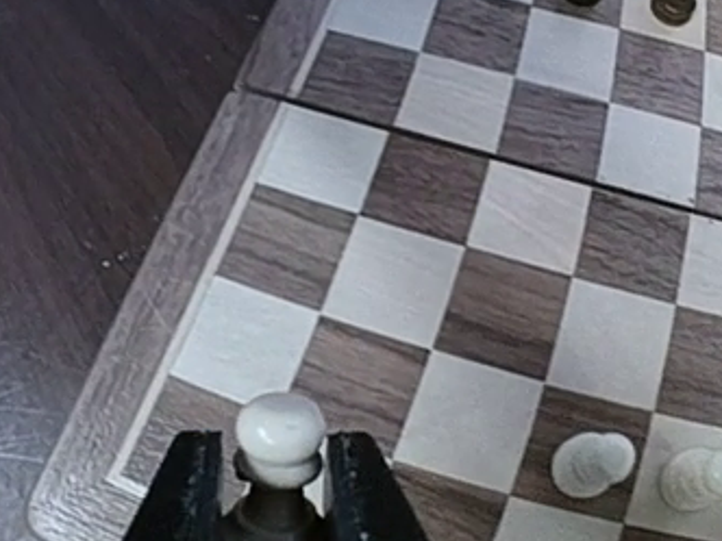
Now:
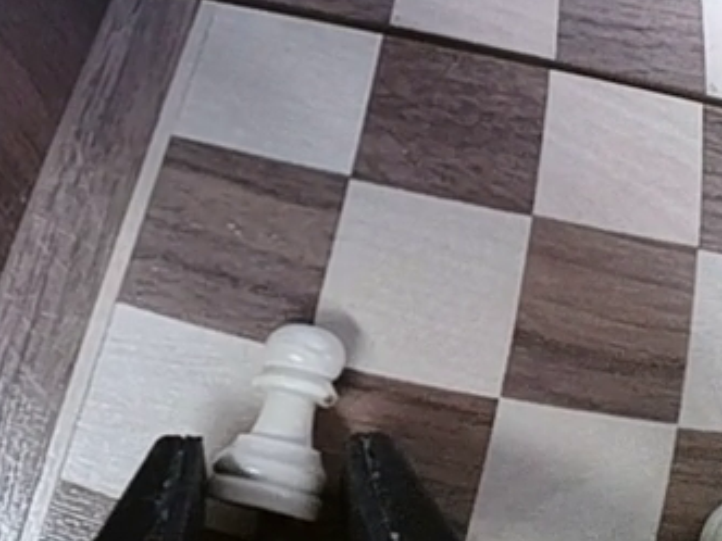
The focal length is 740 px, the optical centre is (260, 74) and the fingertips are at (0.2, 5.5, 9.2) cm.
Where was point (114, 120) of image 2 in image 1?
[222, 171]
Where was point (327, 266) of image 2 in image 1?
[338, 264]
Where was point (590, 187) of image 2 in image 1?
[505, 233]
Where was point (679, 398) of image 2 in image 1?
[547, 366]
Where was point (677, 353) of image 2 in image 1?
[549, 338]
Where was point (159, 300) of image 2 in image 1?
[240, 276]
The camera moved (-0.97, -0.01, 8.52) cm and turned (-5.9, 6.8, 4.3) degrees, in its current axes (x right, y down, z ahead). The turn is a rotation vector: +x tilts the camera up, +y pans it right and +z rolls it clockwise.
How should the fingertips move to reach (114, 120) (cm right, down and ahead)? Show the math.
Match in image 1: (222, 171)
Lens distortion: small
Corrected for the turn = (222, 171) rotated by (5.9, -6.8, -4.3) degrees = (138, 101)
Parallax in x = 138 - 114 = 24 px
Pixels from centre = 138 - 260 = -122 px
Depth = (focal length * move right - pixels from centre * move ahead) / parallax = (740 * (-0.97) - (-122) * 8.52) / 24 = (-717.8 - (-1039.44)) / 24 = 321.64 / 24 = 13.4 cm
Right of the camera = (x - centre x) * depth / focal length = (114 - 260) * 13.4 / 740 = -2.6 cm
Down from the camera = (y - centre y) * depth / focal length = (120 - 74) * 13.4 / 740 = 0.8 cm
Offset = (right, down, depth) - fingertips = (-2.6, 0.8, 13.4) - (0.2, 5.5, 9.2) = (-2.8, -4.7, 4.2) cm
Between the fingers? no
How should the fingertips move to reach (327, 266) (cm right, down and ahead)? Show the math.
Match in image 1: (338, 264)
Lens distortion: small
Corrected for the turn = (338, 264) rotated by (5.9, -6.8, -4.3) degrees = (260, 181)
Parallax in y = 181 - 266 = -85 px
Pixels from centre = 181 - 74 = 107 px
Depth = (focal length * move down - pixels from centre * move ahead) / parallax = (740 * (-0.01) - 107 * 8.52) / (-85) = (-7.4 - 911.64) / (-85) = -919.04 / (-85) = 10.8 cm
Right of the camera = (x - centre x) * depth / focal length = (327 - 260) * 10.8 / 740 = 1.0 cm
Down from the camera = (y - centre y) * depth / focal length = (266 - 74) * 10.8 / 740 = 2.8 cm
Offset = (right, down, depth) - fingertips = (1.0, 2.8, 10.8) - (0.2, 5.5, 9.2) = (0.8, -2.7, 1.6) cm
Between the fingers? no
